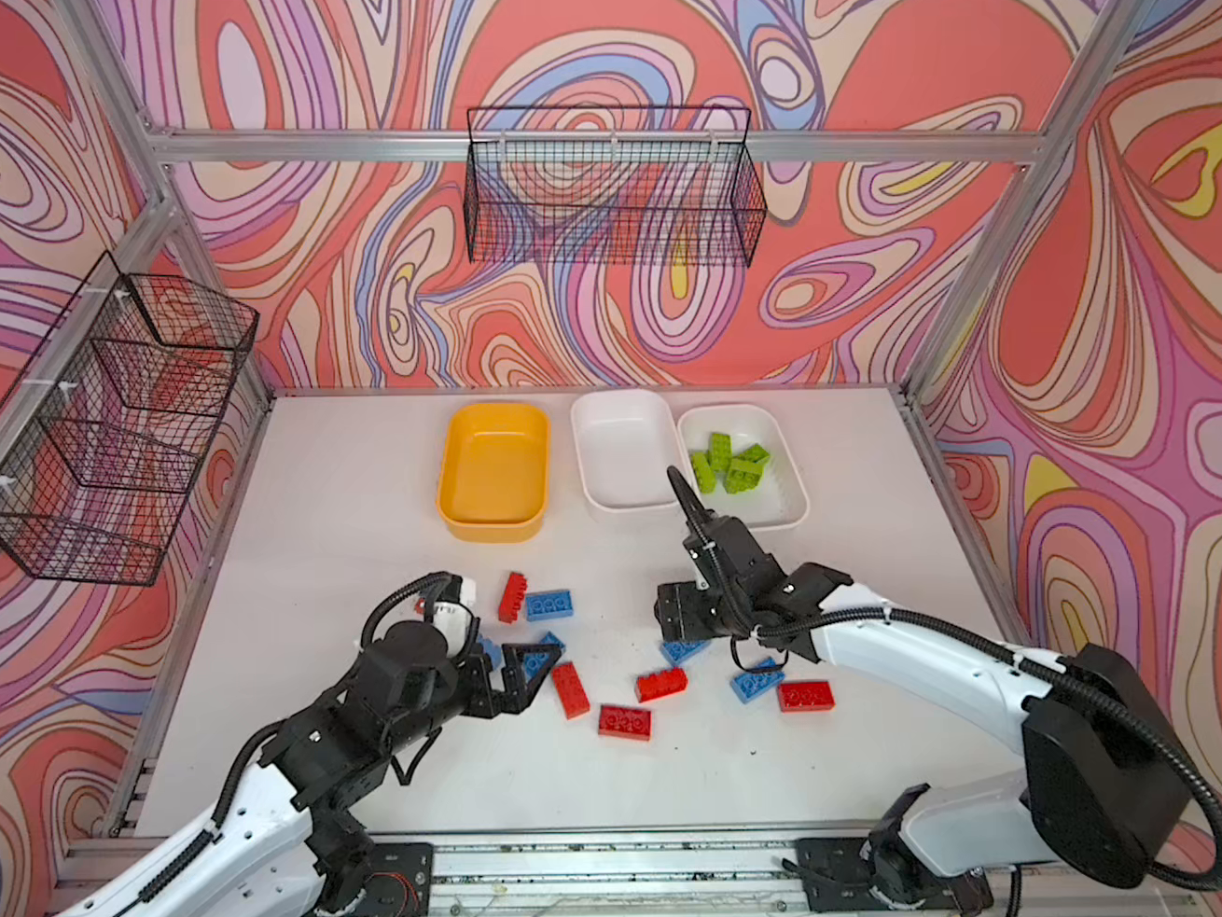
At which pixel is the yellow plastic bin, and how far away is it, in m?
(494, 484), 1.095 m
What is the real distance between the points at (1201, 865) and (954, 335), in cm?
78.3
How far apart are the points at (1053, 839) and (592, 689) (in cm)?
50.5
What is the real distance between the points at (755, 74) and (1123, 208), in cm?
47.4
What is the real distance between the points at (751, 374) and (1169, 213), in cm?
61.4
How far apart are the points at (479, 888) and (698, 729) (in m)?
0.311
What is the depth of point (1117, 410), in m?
0.823
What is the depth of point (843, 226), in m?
1.059
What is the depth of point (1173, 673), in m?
0.750
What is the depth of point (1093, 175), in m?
0.874
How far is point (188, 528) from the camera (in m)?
1.052
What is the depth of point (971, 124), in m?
0.937
